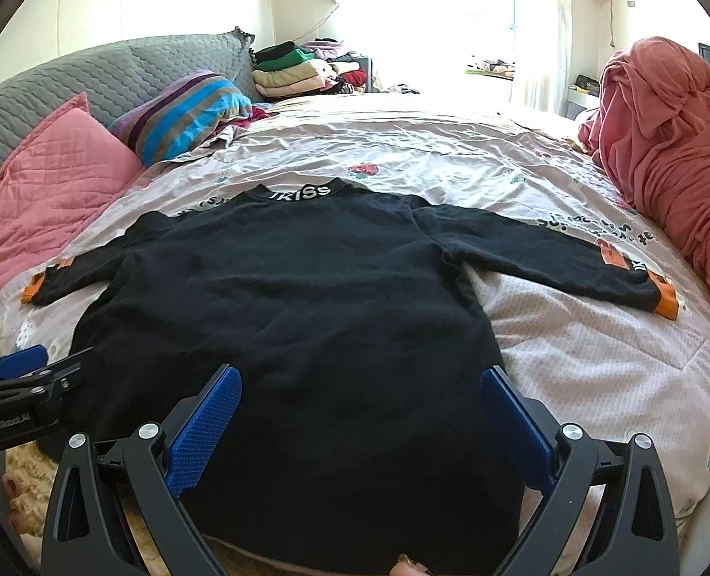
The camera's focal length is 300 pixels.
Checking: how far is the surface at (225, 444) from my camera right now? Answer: 6.2in.
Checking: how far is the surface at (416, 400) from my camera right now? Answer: 6.9in.
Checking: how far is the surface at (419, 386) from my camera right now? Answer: 7.2in.
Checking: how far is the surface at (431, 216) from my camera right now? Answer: 13.9in.
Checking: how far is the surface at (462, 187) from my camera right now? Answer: 17.7in.
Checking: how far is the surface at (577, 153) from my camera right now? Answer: 25.7in.
